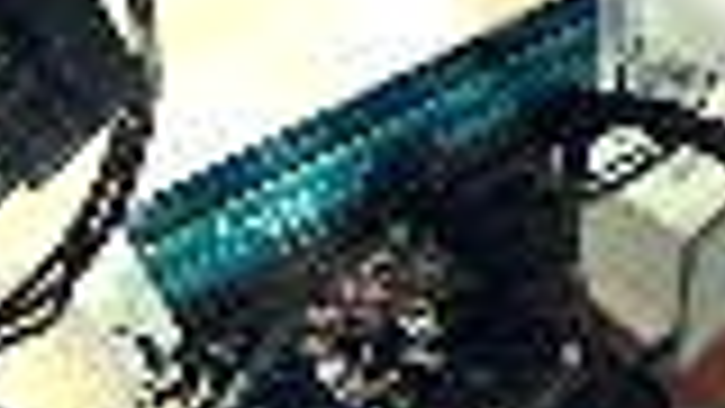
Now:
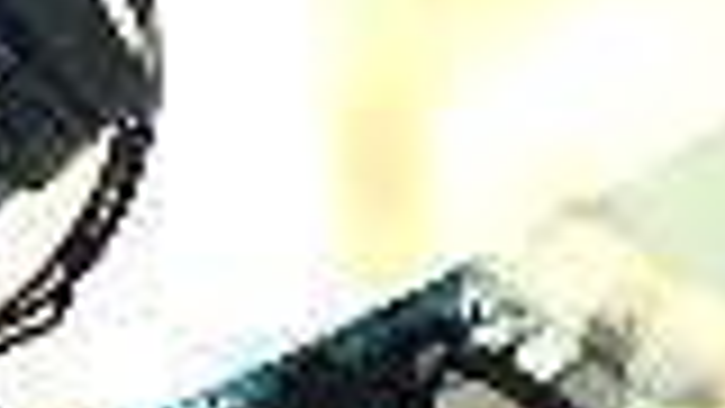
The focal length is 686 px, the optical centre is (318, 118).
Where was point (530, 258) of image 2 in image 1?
out of view
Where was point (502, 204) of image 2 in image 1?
out of view
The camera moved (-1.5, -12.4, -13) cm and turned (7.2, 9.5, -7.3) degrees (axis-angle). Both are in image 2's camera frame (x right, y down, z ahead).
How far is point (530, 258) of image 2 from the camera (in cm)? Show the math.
In image 1: out of view, so can't triangulate
Depth ~ 55.1 cm
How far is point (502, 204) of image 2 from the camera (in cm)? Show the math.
In image 1: out of view, so can't triangulate
Depth ~ 49.7 cm
